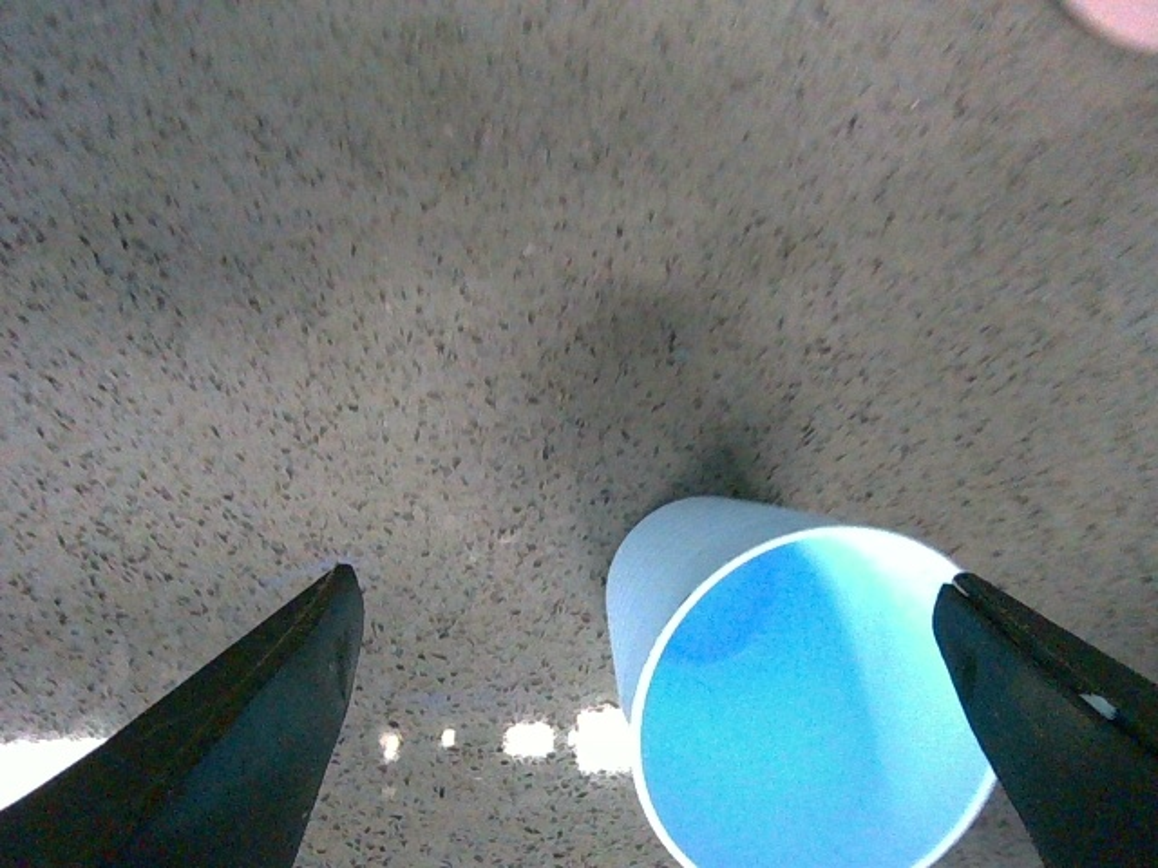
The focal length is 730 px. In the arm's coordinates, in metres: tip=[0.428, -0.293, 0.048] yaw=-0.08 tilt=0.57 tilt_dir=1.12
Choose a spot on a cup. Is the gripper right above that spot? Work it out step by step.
Cup: at (802, 736)
Spot straight below the gripper: (517, 518)
Error right in the picture: about 0.062 m
Error up in the picture: about -0.048 m
Picture right, in the arm's axes = (cos(yaw), sin(yaw)) = (cos(-0.08), sin(-0.08)) = (0.997, -0.080)
Picture up, in the arm's axes = (-sin(yaw), cos(yaw)) = (0.080, 0.997)
Move = error right * picture right + error up * picture up = 0.062 * (0.997, -0.080) + (-0.048) * (0.080, 0.997) = (0.058, -0.053) m
Target = tip + move = (0.428, -0.293) + (0.058, -0.053) = (0.486, -0.346) m
Length of the move = sqrt(0.058^2 + (-0.053)^2) = 0.079 m
Lined up (within 0.02 m)? 0.079 >= 0.02, so no
